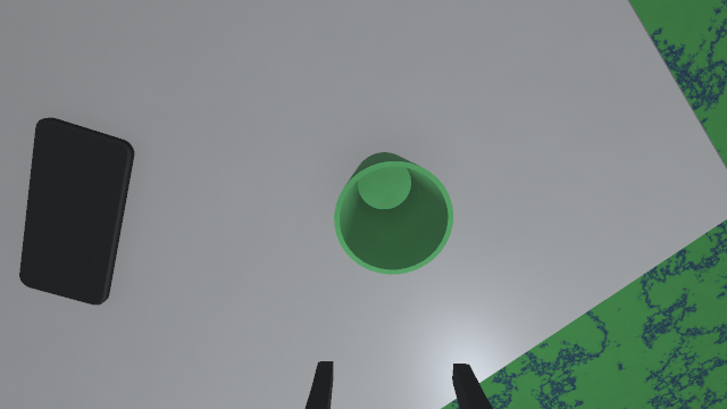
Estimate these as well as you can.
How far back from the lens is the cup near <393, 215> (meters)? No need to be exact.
0.31

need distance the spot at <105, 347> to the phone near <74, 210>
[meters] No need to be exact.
0.13

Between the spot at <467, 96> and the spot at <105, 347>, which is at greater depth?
spot at <105, 347>

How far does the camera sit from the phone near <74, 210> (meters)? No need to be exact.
0.31

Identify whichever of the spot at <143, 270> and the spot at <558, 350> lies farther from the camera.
spot at <558, 350>

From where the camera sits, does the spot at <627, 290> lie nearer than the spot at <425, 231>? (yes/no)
No

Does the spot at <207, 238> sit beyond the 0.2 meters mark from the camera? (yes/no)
Yes

